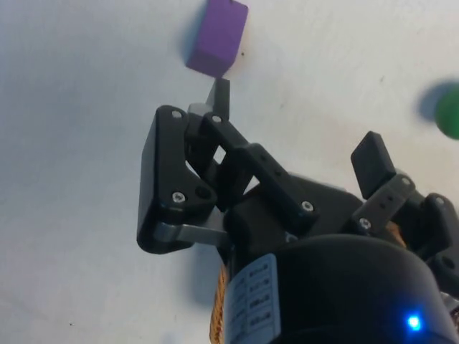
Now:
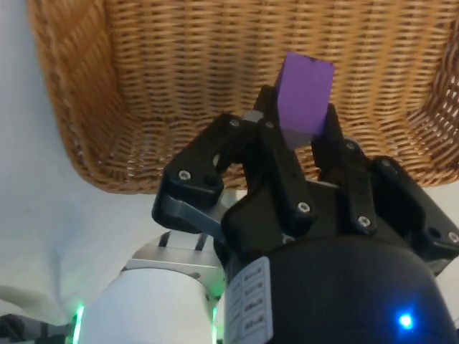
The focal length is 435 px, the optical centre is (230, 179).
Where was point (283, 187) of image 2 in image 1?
moved
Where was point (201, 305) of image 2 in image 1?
out of view
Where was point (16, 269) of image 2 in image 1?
out of view
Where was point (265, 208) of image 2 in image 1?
moved
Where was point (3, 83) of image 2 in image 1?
[163, 265]
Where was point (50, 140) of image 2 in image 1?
[178, 297]
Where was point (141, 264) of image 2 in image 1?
out of view
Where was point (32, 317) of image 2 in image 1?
out of view
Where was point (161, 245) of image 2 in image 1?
out of view
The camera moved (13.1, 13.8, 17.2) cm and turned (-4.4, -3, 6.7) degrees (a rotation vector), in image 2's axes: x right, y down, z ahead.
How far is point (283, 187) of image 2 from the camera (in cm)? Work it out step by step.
Same point in image 1: it moved, so can't triangulate
Depth ~ 14.6 cm
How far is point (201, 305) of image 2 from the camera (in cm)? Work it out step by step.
Same point in image 1: out of view, so can't triangulate
Depth ~ 48.3 cm
